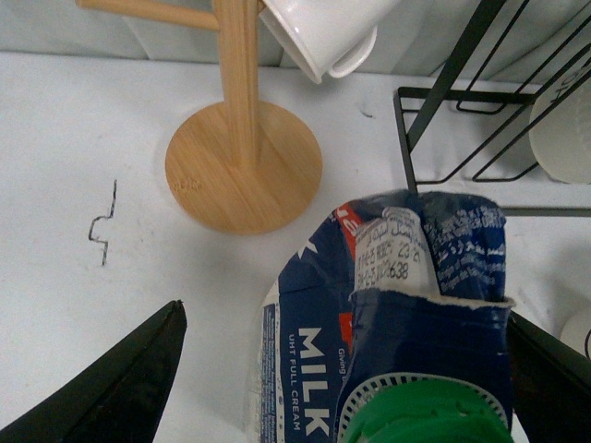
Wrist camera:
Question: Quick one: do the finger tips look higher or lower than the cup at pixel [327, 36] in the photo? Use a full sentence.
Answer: In the photo, the finger tips appear lower than the cup at pixel [327, 36].

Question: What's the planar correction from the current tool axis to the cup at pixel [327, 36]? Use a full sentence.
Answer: It's 0.007 metres to the right and 0.060 metres up in the gripper's frame.

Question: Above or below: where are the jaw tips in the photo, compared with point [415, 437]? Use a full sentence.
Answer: In the photo, the jaw tips are above point [415, 437].

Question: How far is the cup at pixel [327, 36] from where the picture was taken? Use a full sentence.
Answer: From the lens, the cup at pixel [327, 36] is about 0.186 metres away.

